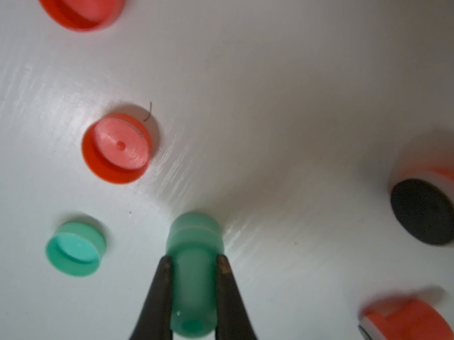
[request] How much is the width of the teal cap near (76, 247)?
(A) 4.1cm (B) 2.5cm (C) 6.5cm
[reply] B
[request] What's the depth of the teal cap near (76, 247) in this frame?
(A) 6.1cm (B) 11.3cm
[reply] B
